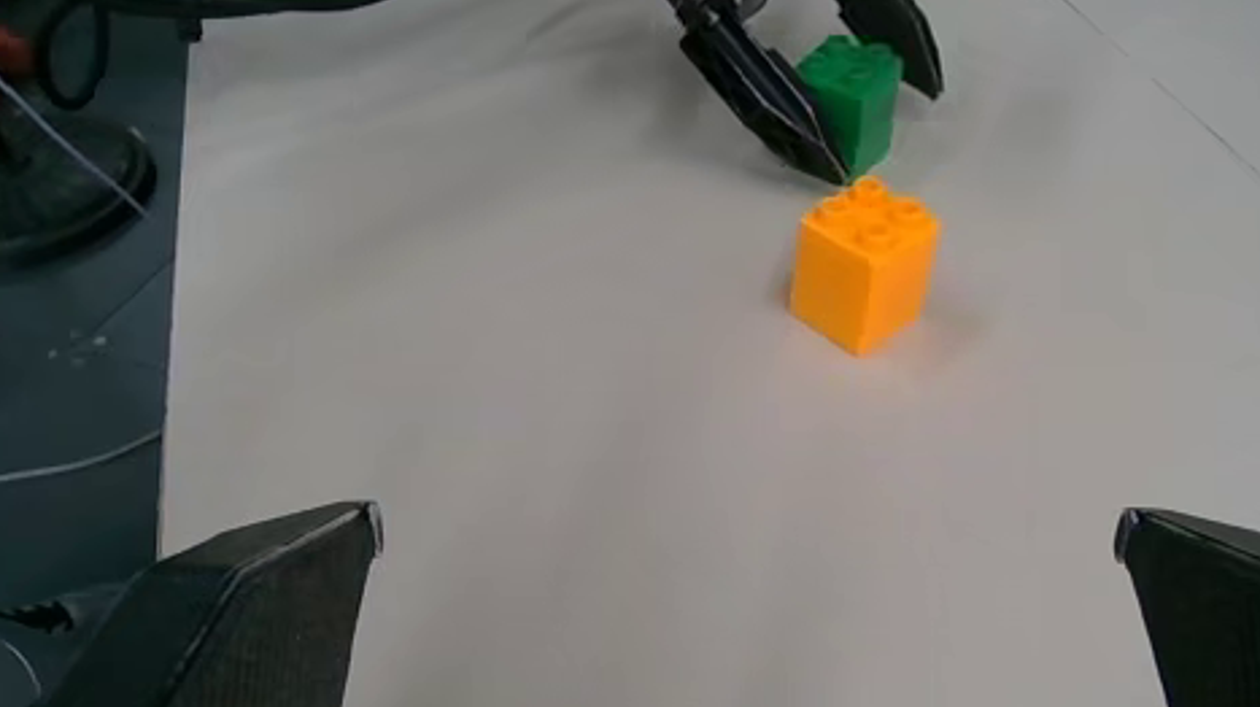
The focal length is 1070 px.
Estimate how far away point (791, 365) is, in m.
0.326
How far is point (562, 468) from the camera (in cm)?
29.8
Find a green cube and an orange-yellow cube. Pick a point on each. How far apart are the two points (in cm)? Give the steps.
Green cube: at (851, 76), depth ≈ 36.1 cm
Orange-yellow cube: at (870, 238), depth ≈ 30.4 cm
Gap across the image ≈ 6.8 cm
Depth gap = 36.1 − 30.4 = 5.7 cm
Total distance = √(gap across the image² + depth gap²) = √(6.8² + 5.7²) = 8.9 cm
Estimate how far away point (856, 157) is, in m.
0.376
